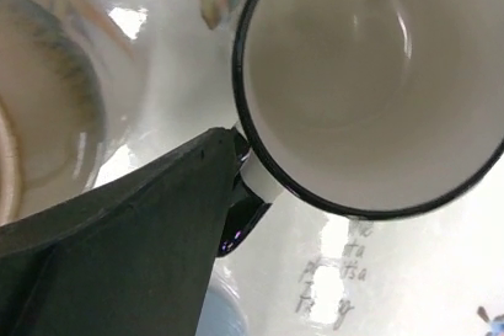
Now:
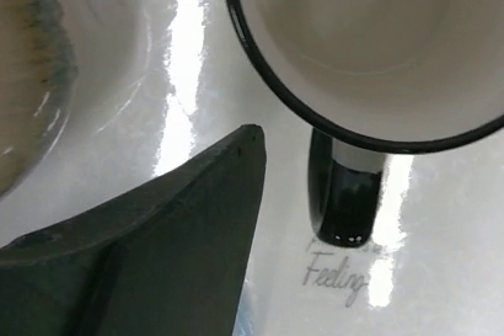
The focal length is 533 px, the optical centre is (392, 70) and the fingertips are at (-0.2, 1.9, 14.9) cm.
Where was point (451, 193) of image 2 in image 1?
[426, 224]
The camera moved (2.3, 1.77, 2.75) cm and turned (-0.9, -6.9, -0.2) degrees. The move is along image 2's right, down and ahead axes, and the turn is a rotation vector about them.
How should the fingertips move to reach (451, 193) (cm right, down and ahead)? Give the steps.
In image 1: (426, 224)
Lens distortion: small
With the camera's turn undone = (426, 224) rotated by (0.9, 6.9, 0.2) degrees = (490, 217)
Shift in x = 490 - 451 = 39 px
Pixels from centre = 490 - 392 = 98 px
Depth = (focal length × move right - pixels from centre × move ahead) / shift = (533 × 2.3 - 98 × 2.75) / 39 = (1225.9 - 269.5) / 39 = 956.4 / 39 = 24.5 cm
Right of the camera = (x - centre x) × depth / focal length = (451 - 392) × 24.5 / 533 = 2.7 cm
Down from the camera = (y - centre y) × depth / focal length = (193 - 70) × 24.5 / 533 = 5.7 cm
Offset = (right, down, depth) - fingertips = (2.7, 5.7, 24.5) - (-0.2, 1.9, 14.9) = (2.9, 3.8, 9.6) cm
Is that point where the fingertips would close? no
